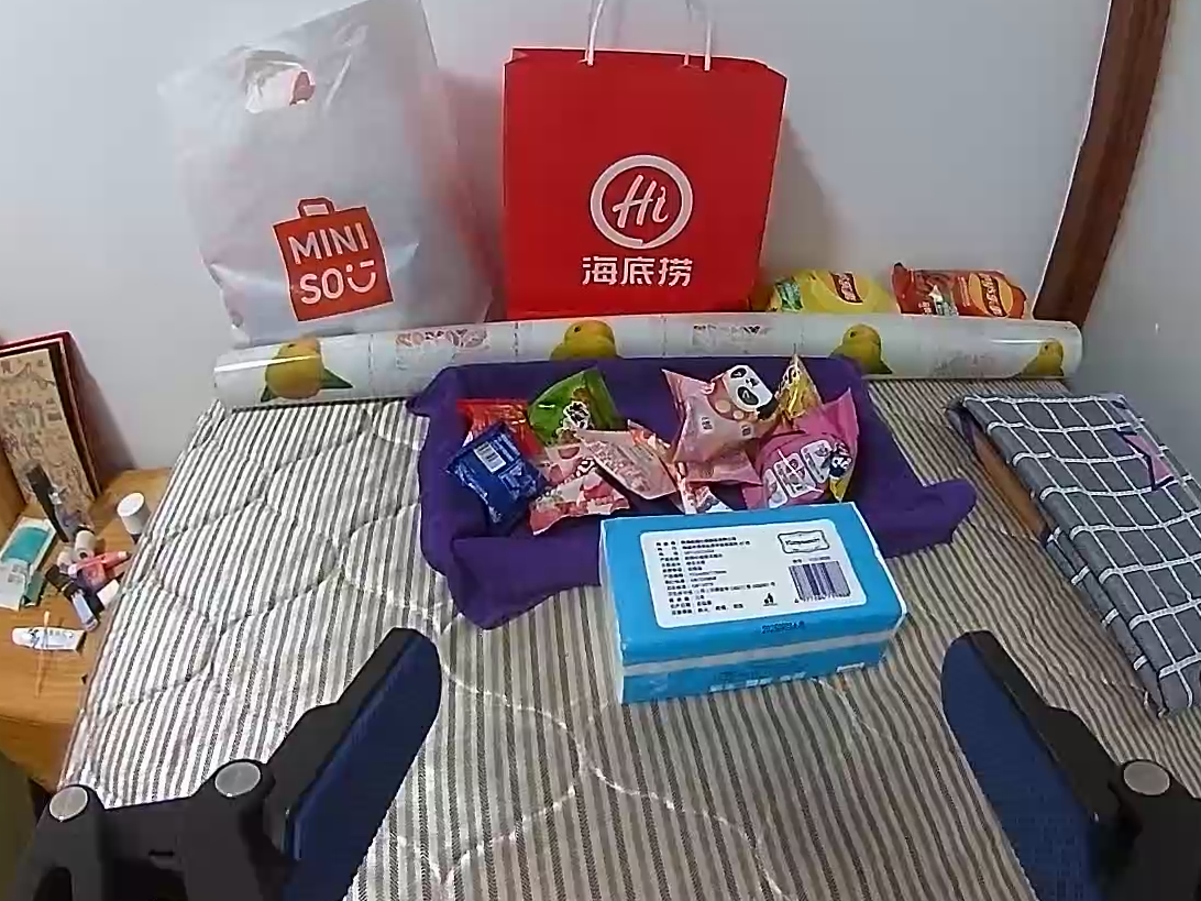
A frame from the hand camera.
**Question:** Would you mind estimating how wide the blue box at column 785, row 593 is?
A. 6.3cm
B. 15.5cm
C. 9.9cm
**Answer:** C. 9.9cm

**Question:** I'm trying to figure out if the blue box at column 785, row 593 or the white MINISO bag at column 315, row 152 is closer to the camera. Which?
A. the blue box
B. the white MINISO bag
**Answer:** A. the blue box

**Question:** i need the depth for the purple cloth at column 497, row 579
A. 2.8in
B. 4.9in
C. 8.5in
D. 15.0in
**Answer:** D. 15.0in

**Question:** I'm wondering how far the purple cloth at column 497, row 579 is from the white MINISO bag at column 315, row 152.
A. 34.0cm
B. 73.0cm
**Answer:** A. 34.0cm

